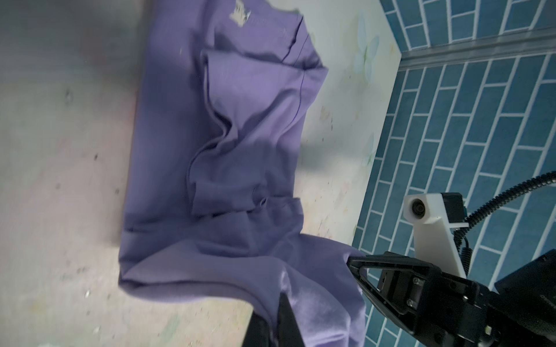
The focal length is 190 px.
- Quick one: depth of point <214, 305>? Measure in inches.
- I'd estimate 10.3 inches.
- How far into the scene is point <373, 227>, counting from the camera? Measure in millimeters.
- That's 609 millimeters.
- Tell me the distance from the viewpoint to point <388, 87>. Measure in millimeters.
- Maybe 496 millimeters.
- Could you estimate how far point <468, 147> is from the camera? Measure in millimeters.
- 462 millimeters.
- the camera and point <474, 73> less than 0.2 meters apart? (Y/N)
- N
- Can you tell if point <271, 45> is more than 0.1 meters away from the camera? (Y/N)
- Y
